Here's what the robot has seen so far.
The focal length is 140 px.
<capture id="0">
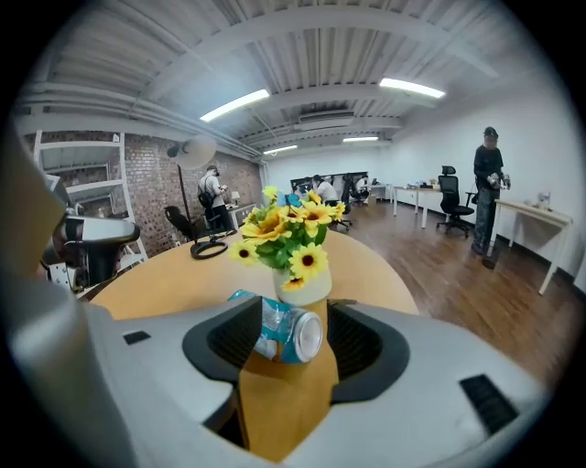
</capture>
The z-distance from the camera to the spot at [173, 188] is 1.9 m.
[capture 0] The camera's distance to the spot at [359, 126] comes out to 3.3 m.
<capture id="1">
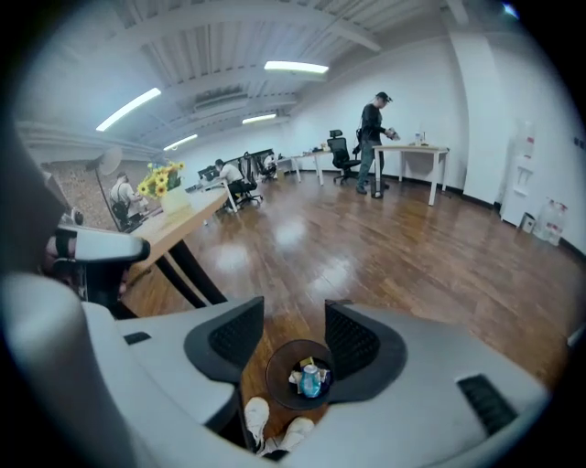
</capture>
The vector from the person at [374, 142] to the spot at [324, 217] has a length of 1.5 m.
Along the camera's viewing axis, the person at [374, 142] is 1.8 m out.
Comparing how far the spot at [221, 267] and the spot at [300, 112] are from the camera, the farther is the spot at [300, 112].
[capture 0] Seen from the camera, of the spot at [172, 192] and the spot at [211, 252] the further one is the spot at [172, 192].
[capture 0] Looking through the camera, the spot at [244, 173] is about 4.5 m away.
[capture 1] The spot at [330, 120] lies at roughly 3.1 m from the camera.
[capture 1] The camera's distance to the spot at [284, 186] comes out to 3.7 m.
